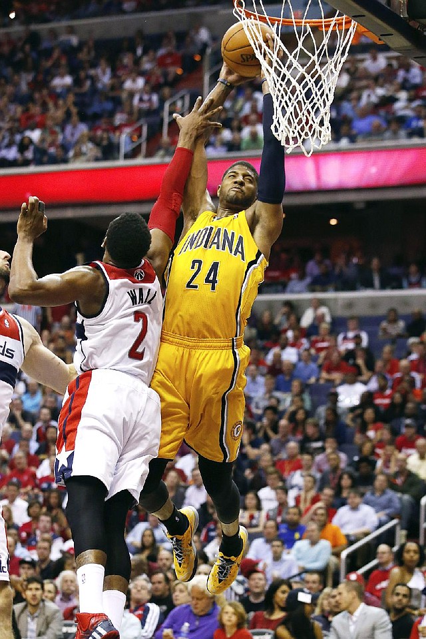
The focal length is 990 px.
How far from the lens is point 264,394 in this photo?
1495 cm

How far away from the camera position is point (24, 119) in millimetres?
22406

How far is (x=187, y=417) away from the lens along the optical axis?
5.66 m

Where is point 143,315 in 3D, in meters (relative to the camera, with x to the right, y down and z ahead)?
(-0.36, -0.02, 5.16)

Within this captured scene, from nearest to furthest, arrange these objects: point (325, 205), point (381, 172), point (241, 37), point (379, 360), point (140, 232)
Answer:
1. point (140, 232)
2. point (241, 37)
3. point (379, 360)
4. point (381, 172)
5. point (325, 205)

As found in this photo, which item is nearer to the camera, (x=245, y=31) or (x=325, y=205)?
(x=245, y=31)

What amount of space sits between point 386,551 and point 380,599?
0.46 metres

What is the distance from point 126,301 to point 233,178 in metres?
1.32

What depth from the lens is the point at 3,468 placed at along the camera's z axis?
47.3 ft

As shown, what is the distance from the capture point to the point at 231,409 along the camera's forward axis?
5711 millimetres

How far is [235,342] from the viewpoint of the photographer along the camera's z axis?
5.69m

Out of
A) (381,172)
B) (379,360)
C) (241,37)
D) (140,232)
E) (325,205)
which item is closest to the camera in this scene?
(140,232)

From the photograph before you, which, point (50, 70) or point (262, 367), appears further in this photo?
point (50, 70)

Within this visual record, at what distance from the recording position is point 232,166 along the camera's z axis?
602cm

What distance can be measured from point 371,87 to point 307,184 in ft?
7.06

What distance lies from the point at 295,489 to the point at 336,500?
2.27ft

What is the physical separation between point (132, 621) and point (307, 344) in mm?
7622

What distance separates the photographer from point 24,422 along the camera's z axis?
605 inches

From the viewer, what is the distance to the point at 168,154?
19.7 m

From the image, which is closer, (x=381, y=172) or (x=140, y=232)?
(x=140, y=232)

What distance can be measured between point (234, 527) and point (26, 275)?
96.9 inches

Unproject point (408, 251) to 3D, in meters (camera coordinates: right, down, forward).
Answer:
(4.26, -1.47, 21.67)

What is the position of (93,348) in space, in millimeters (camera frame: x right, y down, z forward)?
(-609, 148, 5066)
